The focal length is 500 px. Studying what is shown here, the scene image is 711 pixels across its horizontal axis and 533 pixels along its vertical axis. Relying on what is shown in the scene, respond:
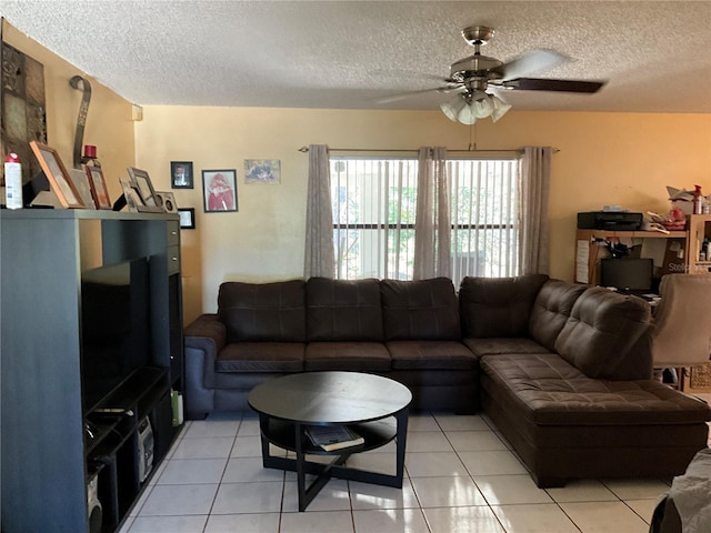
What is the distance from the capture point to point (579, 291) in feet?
11.6

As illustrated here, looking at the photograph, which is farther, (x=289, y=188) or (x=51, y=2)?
(x=289, y=188)

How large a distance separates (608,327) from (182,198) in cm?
333

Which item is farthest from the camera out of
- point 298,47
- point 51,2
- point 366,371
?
point 366,371

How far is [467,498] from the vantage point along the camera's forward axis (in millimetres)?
2547

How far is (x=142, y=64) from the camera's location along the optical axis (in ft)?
9.83

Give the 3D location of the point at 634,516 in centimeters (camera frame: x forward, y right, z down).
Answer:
(239, 132, 119)

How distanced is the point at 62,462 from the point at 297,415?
3.19ft

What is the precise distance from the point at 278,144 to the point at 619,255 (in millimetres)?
3068

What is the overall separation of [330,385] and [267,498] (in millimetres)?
656

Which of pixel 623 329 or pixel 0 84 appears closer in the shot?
pixel 0 84

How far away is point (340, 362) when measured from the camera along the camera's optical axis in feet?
11.5

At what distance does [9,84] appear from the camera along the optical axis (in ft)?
7.89

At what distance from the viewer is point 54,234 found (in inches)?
74.0

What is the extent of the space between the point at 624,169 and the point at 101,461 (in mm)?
4522

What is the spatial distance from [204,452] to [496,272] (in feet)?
9.09

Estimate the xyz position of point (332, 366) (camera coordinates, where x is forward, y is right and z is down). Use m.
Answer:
(3.49, -0.16, 0.70)

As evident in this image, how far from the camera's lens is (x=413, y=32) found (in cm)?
249

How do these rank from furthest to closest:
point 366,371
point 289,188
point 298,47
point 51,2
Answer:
point 289,188, point 366,371, point 298,47, point 51,2

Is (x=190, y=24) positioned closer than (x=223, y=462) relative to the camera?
Yes

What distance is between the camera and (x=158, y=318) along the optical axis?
310cm

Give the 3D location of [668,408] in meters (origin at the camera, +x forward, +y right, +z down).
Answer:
(2.60, 1.61, 0.73)

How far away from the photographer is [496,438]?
3.25 m
